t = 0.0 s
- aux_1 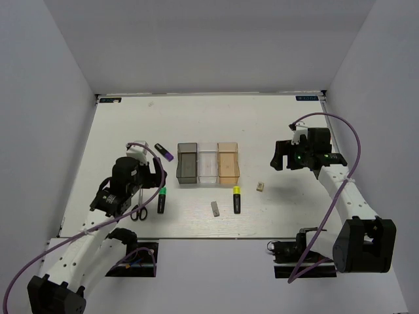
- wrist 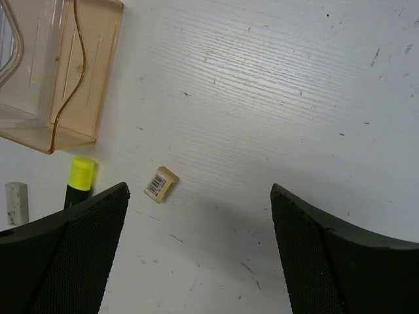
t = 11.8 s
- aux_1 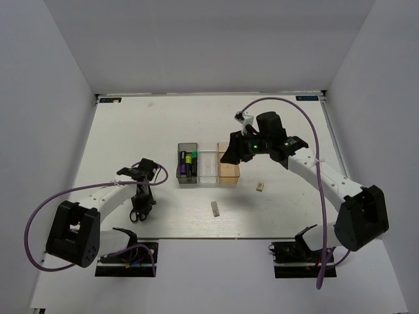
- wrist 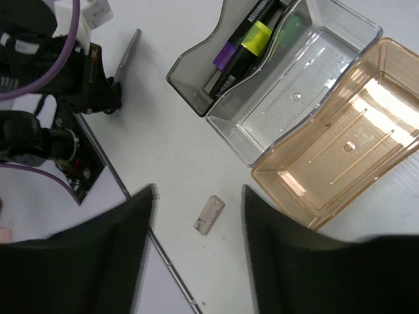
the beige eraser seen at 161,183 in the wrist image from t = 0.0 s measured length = 3 cm
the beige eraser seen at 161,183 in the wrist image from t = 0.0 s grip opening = 2 cm
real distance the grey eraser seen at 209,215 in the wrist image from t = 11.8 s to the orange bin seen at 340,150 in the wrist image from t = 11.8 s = 18 cm
